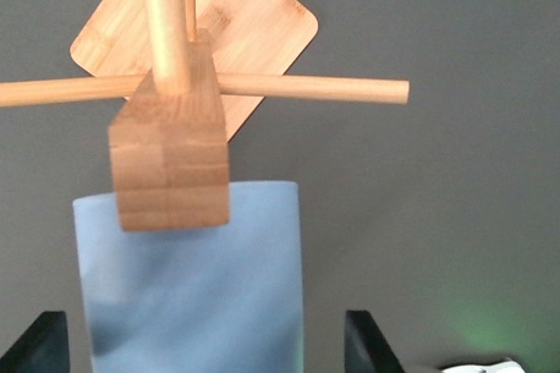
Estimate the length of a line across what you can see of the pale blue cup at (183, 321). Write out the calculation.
Actual size ≈ 6.6 cm
Edge pixels: (88, 326), (300, 315)
Size in pixels = √((300 − 88)² + (326 − 315)²) = 212 px
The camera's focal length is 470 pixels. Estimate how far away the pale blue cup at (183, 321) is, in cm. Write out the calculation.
Distance from the camera = focal length × actual size ÷ size in pixels = 470 × 6.6 ÷ 212 = 14.6 cm
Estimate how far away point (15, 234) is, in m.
0.472
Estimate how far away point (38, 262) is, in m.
0.482
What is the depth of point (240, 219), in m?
0.137
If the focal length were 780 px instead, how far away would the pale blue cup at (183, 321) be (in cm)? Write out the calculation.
Distance from the camera = focal length × actual size ÷ size in pixels = 780 × 6.6 ÷ 212 = 24.3 cm
